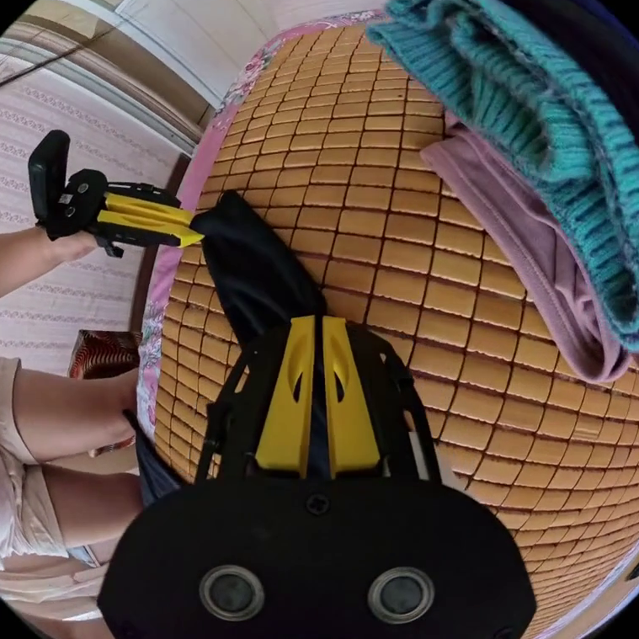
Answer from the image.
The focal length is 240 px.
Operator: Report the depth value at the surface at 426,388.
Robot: 17.3 cm
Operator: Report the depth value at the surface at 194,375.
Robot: 26.4 cm
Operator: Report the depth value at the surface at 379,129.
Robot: 19.8 cm
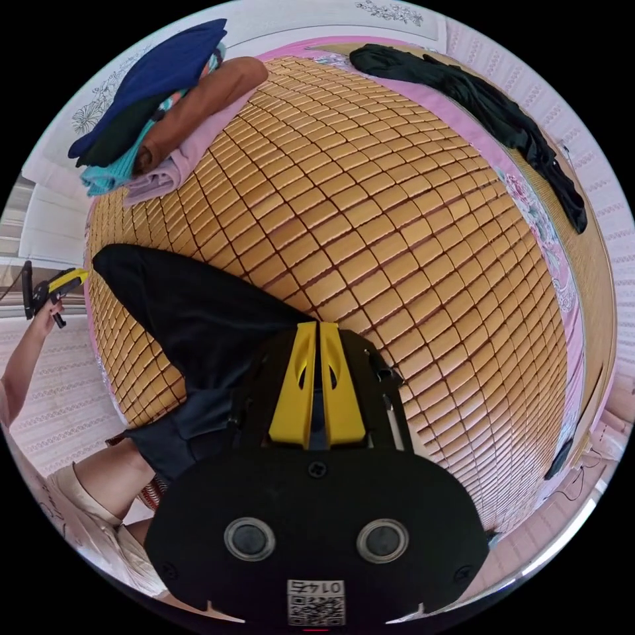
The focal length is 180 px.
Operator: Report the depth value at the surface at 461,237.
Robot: 18.0 cm
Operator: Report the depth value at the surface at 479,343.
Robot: 18.6 cm
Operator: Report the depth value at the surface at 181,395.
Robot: 22.6 cm
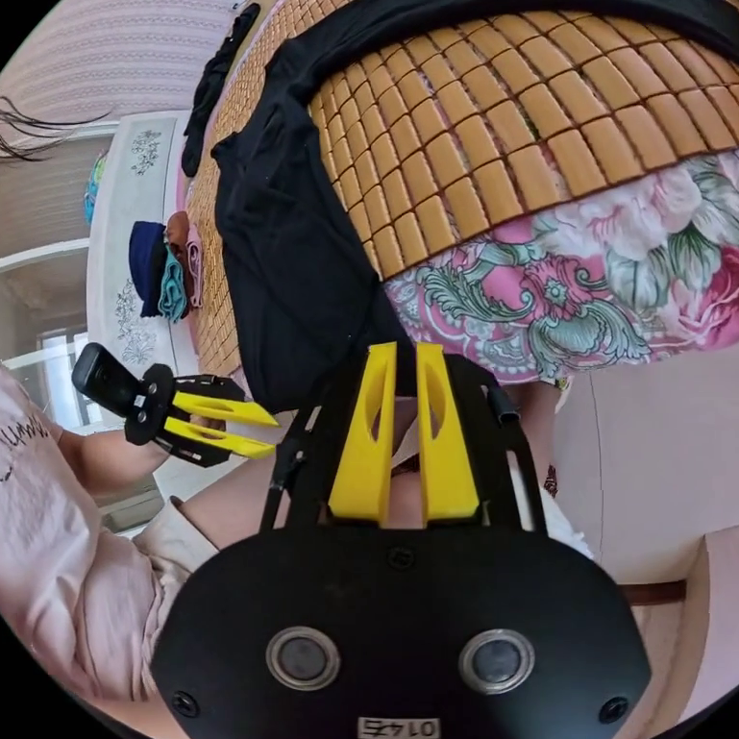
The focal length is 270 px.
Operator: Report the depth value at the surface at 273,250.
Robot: 40.0 cm
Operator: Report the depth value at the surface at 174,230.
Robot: 78.3 cm
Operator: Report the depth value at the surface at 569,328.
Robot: 16.8 cm
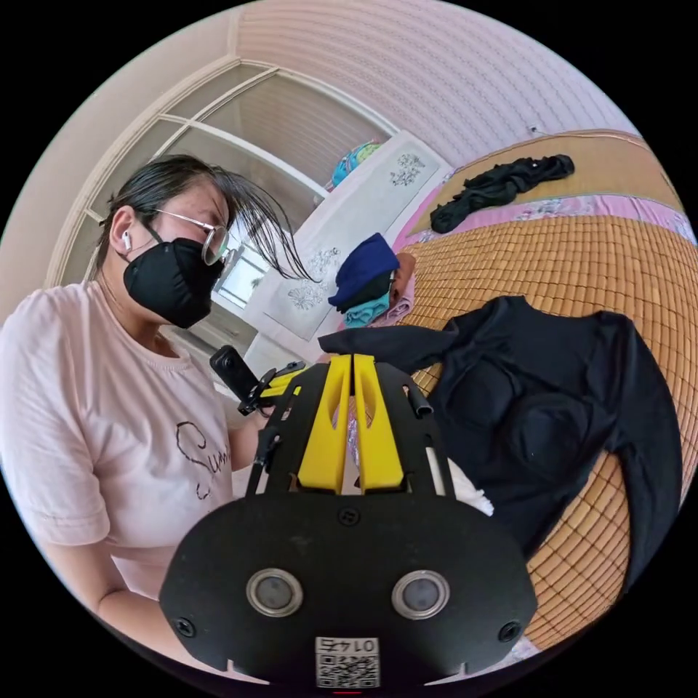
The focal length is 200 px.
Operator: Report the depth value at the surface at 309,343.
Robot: 138.1 cm
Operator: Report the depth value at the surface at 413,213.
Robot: 137.6 cm
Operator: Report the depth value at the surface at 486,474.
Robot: 28.7 cm
